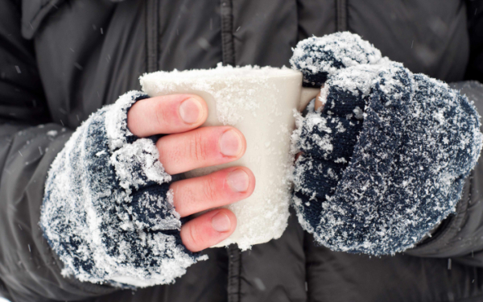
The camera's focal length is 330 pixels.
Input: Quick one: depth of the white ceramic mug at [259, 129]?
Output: Around 157 millimetres.
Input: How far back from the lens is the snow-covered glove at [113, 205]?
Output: Roughly 172 millimetres.
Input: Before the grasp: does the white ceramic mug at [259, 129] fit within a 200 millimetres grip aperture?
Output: Yes.
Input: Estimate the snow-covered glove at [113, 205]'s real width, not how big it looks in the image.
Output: About 94 millimetres, judging by the image.
